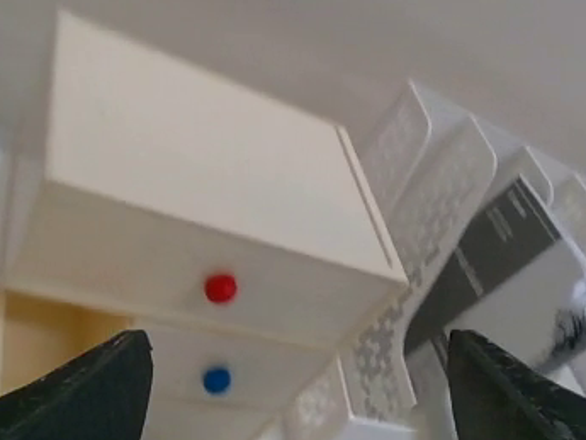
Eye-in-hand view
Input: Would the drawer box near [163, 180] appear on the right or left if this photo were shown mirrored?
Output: Right.
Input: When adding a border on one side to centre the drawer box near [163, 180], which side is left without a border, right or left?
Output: Right.
